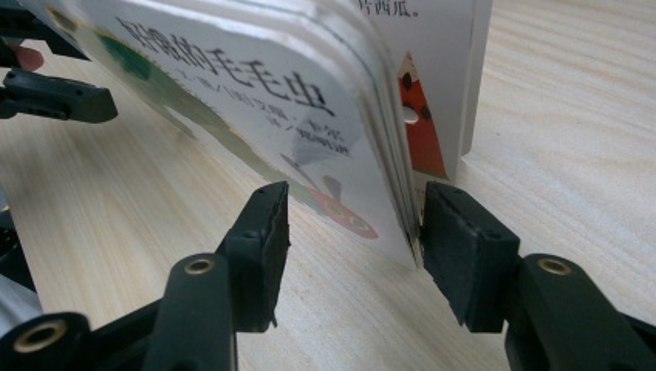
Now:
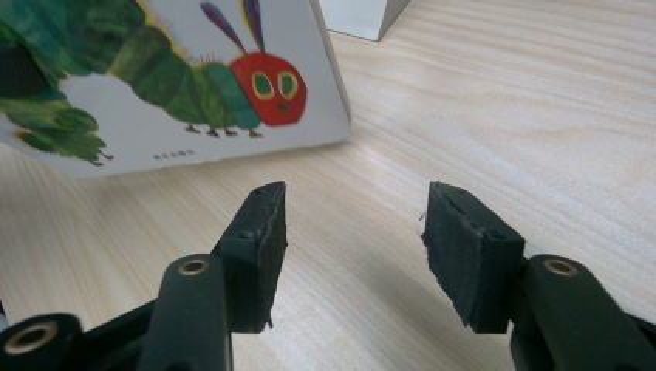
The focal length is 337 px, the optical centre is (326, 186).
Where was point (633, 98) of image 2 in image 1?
out of view
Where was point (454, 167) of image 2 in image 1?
[510, 189]
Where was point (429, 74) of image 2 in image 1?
[488, 85]
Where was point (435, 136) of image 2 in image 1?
[491, 153]
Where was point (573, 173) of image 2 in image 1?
[641, 210]
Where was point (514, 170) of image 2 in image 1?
[575, 199]
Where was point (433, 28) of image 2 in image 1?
[496, 35]
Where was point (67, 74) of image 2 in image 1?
moved
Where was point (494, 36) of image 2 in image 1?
[563, 51]
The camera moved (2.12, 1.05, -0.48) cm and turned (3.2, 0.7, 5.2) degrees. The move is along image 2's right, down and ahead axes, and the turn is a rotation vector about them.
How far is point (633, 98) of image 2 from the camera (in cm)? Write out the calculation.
In image 1: out of view, so can't triangulate
Estimated depth ≈ 13.9 cm
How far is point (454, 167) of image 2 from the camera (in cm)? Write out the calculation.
In image 1: (510, 189)
Lens distortion: small
Without the rotation = (510, 189) rotated by (-3.2, -0.7, -5.2) degrees = (505, 191)
Disparity in x = 505 − 454 = 51 px
Pixels from centre = 505 − 326 = 179 px
Depth = (focal length × move right − pixels from centre × move ahead) / disparity = (337 × 2.12 − 179 × (-0.48)) / 51 = (714.44 − (-85.92)) / 51 = 800.36 / 51 = 15.7 cm
